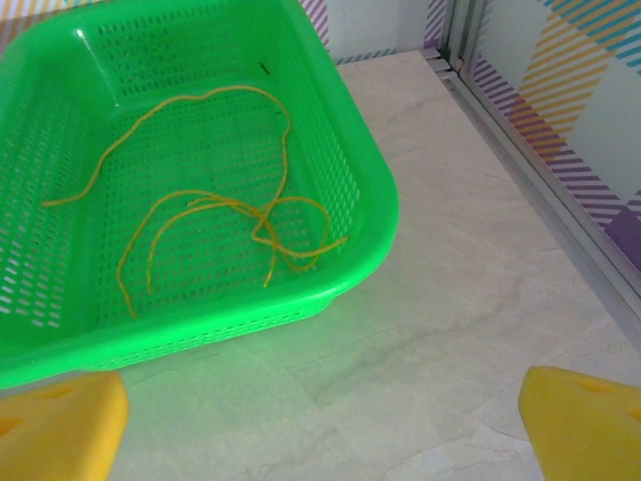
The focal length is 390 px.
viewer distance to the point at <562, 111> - 38 cm
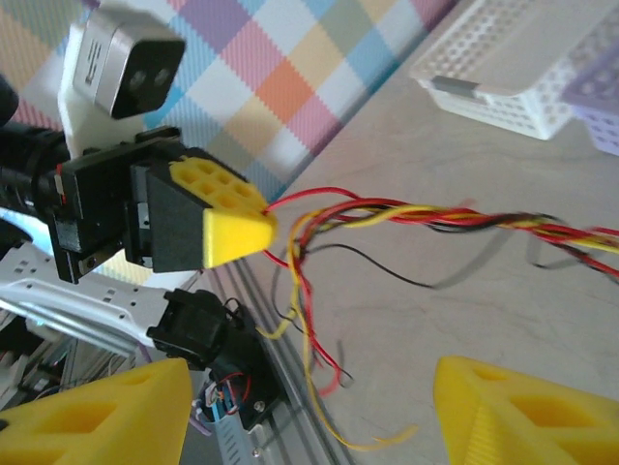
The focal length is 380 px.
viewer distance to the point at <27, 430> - 6 cm
